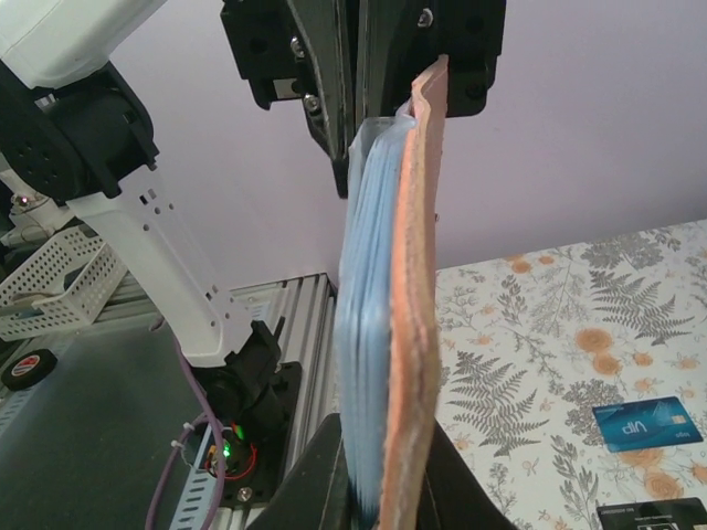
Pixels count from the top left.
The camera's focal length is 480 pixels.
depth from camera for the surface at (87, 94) Around 0.37 m
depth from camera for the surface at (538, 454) Around 0.46 m
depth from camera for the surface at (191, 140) Around 0.71 m
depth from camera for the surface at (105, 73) Around 0.37 m
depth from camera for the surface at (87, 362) Around 0.80 m
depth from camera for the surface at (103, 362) Around 0.78 m
